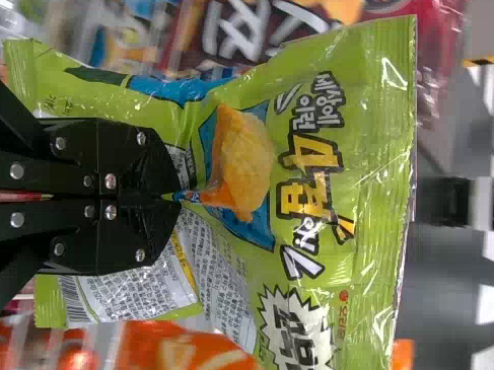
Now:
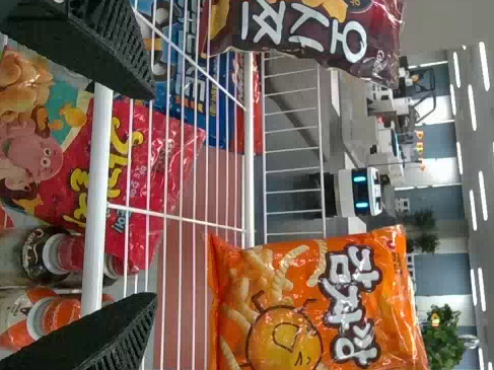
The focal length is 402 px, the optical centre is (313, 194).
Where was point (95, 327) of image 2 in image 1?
on the gripper
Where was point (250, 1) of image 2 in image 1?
[222, 5]
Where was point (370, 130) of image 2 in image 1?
out of view
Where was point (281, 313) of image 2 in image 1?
out of view
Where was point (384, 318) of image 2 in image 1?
out of view
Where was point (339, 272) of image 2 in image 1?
out of view
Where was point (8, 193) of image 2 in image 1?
out of view
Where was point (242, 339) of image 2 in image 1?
out of view
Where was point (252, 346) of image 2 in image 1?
out of view
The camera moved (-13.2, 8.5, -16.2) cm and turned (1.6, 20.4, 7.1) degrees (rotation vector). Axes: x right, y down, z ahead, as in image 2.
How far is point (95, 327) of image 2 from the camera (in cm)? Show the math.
In image 1: it moves with the camera, so can't triangulate
Depth ≈ 11.4 cm
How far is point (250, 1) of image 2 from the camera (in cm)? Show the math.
In image 1: (222, 5)
Lens distortion: small
With the camera's turn undone = (222, 5) rotated by (-1.6, -20.4, -7.1) degrees = (25, 11)
Disparity in x = 25 - 250 = -225 px
Pixels from centre = 25 - 313 = -288 px
Depth = (focal length · move right - pixels from centre · move ahead) / disparity = (402 · (-13.2) - (-288) · (-16.2)) / (-225) = (-5306.4 - 4665.6) / (-225) = -9972 / (-225) = 44.3 cm
